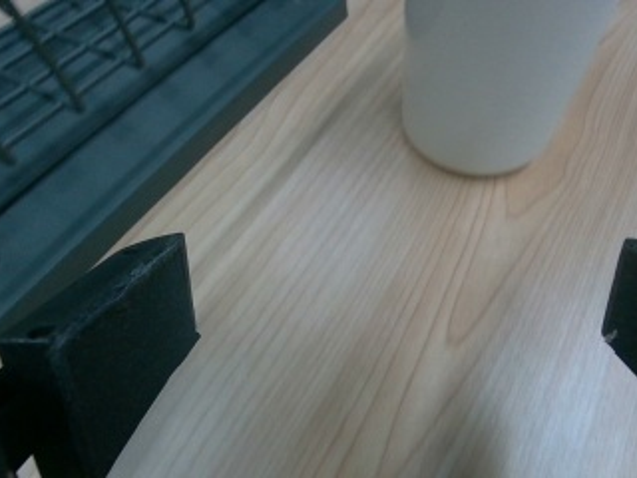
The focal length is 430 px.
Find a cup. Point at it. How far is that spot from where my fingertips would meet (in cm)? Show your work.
Where the fingertips would meet: at (395, 268), depth ≈ 11.4 cm
Cup: at (494, 80), depth ≈ 13.8 cm
Forward = object depth - fingertip depth = 13.8 - 11.4 = 2.4 cm
Right of the fingertips ≈ 3.4 cm
Down from the fingertips ≈ -5.8 cm
Straight-line distance = sqrt(forward^2 + right^2 + down^2) = sqrt(2.4^2 + 3.4^2 + (-5.8)^2) = 7.1 cm
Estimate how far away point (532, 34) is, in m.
0.124
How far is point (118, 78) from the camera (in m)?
0.181
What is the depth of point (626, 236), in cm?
16.4
